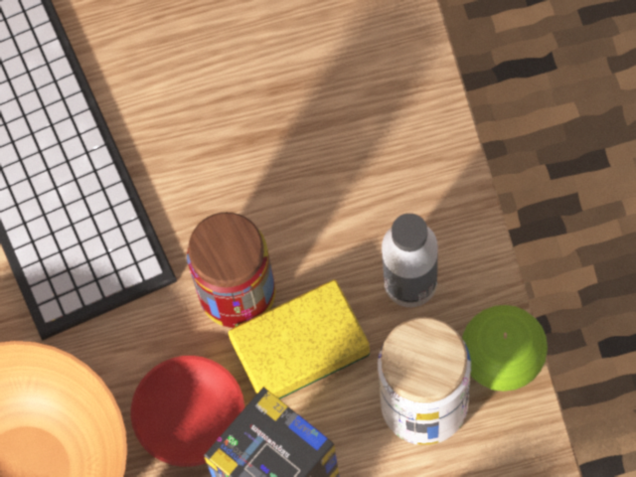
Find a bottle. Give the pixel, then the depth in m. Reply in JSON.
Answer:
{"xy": [409, 260], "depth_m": 2.019}

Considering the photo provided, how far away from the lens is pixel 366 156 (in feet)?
7.14

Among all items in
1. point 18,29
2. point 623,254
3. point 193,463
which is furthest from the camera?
point 623,254

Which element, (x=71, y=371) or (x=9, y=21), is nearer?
(x=71, y=371)

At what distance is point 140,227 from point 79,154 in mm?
90

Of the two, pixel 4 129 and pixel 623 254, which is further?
pixel 623 254

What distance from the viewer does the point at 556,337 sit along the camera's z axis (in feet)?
9.43

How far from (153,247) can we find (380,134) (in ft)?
0.75

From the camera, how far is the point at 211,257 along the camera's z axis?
2012 millimetres

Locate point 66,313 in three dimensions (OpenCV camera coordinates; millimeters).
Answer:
(-221, 66, 2124)

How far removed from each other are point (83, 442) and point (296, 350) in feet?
0.66

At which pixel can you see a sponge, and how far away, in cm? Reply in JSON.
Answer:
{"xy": [300, 341], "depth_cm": 209.0}

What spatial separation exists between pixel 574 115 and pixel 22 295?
1.01 m

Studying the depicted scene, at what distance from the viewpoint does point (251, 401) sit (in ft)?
6.26

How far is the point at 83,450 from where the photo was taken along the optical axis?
209.4 cm

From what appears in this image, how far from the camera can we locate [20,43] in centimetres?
220.6

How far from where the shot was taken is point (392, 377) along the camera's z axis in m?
1.95

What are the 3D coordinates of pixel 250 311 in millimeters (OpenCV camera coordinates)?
(-58, 63, 2088)

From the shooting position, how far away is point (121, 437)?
2.04 metres
